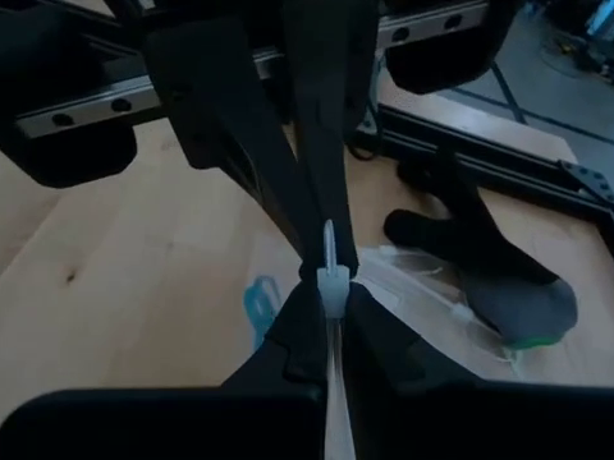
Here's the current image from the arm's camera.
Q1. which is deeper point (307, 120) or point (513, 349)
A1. Point (513, 349).

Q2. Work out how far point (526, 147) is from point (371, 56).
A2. Roughly 19 inches.

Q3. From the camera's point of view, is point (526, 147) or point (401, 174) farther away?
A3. Point (526, 147).

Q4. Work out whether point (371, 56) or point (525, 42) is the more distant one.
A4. Point (525, 42).

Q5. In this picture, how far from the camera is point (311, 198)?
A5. Roughly 5 inches.

